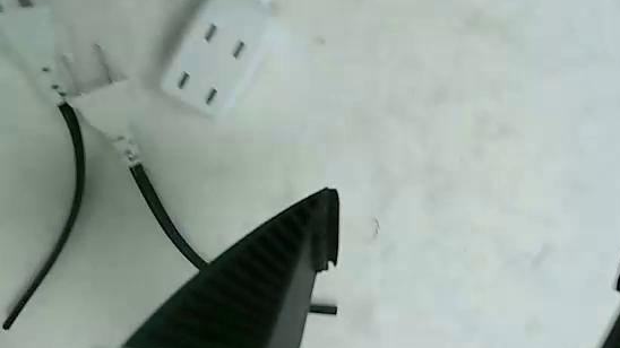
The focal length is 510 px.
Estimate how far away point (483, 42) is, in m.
0.217
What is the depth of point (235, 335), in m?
0.085
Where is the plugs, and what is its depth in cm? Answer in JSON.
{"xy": [41, 51], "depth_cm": 22.3}
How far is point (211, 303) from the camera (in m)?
0.091
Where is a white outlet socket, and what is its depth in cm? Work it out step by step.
Pixel: (221, 46)
Edge pixels: (189, 23), (261, 63)
Apparent size = √((261 - 189)² + (63 - 23)²) = 82 px
Real size ≈ 3.3 cm
Depth = focal length · real size / apparent size = 510 · 3.3 / 82 = 20.5 cm
